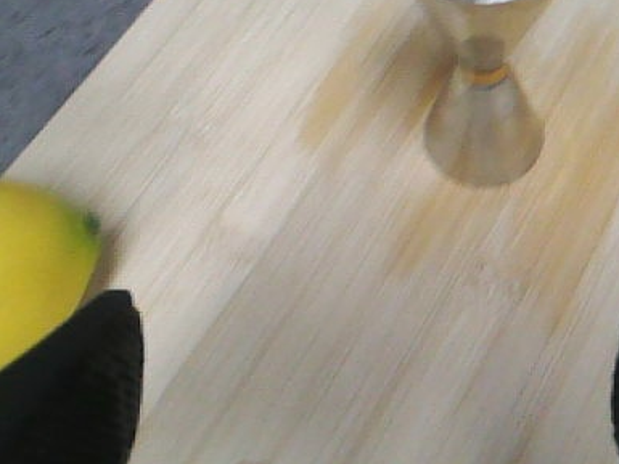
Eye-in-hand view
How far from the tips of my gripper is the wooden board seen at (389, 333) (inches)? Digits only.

5.2

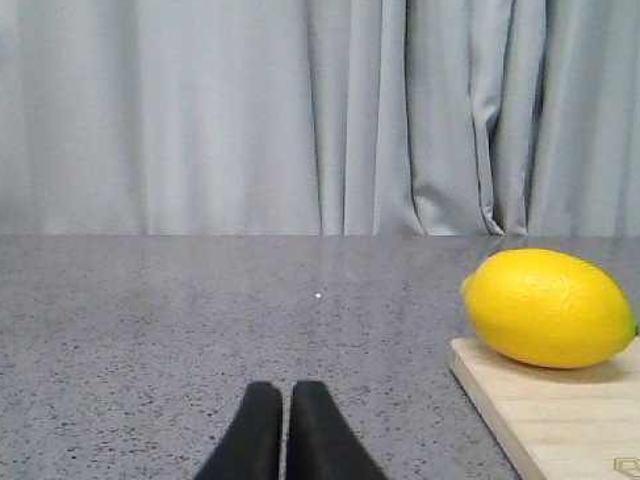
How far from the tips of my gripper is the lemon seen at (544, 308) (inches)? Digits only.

10.2

